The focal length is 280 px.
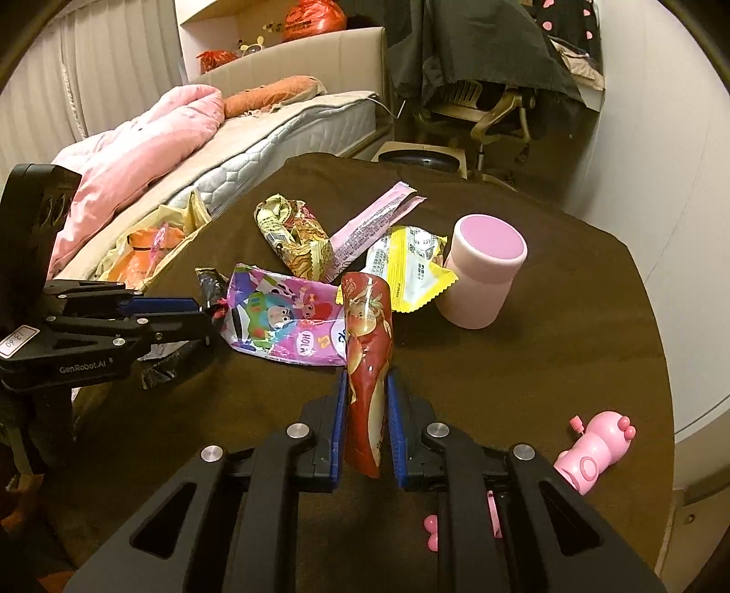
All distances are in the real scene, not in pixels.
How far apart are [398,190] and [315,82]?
1.160 meters

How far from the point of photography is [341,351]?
17.2cm

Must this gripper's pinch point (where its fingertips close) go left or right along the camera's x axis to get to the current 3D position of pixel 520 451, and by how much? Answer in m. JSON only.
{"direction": "right", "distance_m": 0.041}

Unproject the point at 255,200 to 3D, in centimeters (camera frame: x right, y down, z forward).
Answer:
(-13.7, -13.0, 31.3)

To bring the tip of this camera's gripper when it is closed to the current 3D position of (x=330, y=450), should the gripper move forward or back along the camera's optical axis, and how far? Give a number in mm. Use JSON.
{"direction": "back", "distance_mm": 60}

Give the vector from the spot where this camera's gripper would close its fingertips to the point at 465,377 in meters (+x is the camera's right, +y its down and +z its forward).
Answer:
(0.064, 0.010, 0.043)

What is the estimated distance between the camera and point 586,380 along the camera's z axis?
16.3 centimetres

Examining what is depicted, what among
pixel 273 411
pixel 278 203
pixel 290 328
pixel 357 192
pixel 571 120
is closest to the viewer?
pixel 273 411

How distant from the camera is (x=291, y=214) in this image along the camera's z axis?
25.4 cm

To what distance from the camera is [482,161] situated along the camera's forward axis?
1.118 m

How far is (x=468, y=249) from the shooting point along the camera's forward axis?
0.156m

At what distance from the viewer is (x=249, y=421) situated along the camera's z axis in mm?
153

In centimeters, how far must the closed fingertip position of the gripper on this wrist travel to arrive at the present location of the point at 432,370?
6.4

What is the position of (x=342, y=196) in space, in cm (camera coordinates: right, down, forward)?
(-2.7, -12.7, 30.9)

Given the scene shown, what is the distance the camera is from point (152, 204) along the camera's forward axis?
373mm

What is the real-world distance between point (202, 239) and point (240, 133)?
57.7cm

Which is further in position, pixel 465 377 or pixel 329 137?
pixel 329 137

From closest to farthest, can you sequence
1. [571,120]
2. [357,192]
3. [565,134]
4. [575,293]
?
[575,293] < [357,192] < [571,120] < [565,134]

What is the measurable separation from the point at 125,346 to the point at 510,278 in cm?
22.0

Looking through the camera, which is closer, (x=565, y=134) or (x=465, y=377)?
(x=465, y=377)

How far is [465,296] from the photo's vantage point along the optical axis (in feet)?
0.583

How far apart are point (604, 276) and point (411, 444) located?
12.37 inches

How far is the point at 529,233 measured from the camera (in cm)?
27.3

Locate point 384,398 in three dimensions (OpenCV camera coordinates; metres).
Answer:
(0.007, 0.036, 0.105)

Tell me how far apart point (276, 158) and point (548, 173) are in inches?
55.44

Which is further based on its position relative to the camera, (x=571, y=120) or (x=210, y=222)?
(x=571, y=120)

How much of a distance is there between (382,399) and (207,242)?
0.260 meters
